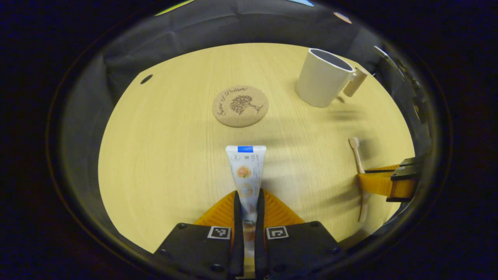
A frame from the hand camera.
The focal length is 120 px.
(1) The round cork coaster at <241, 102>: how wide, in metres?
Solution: ~0.097 m
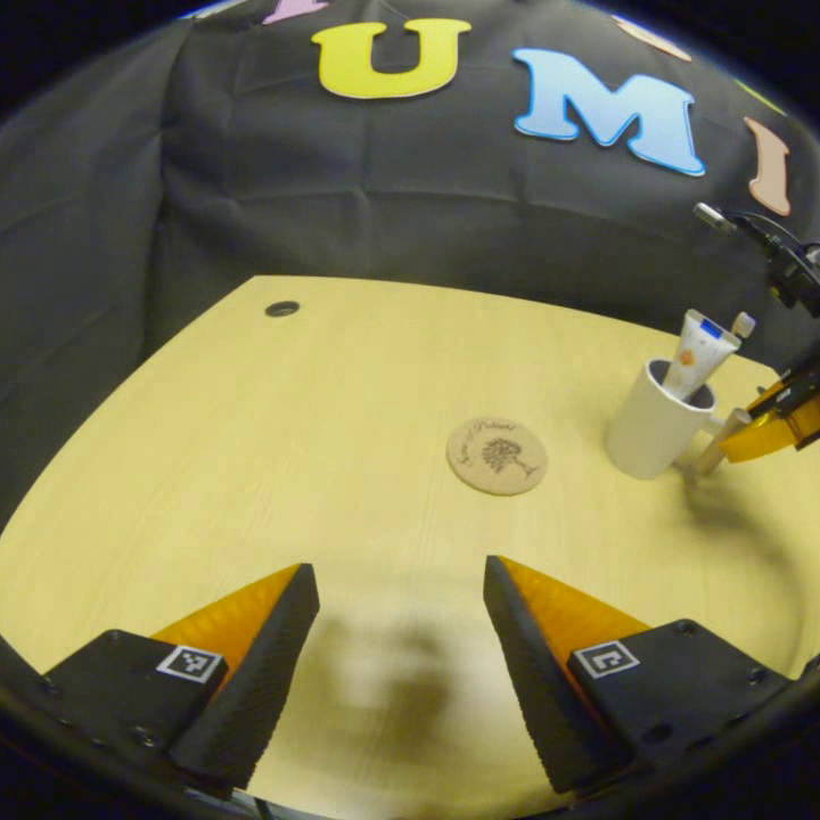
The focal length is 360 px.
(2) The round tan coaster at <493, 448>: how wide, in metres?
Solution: ~0.096 m
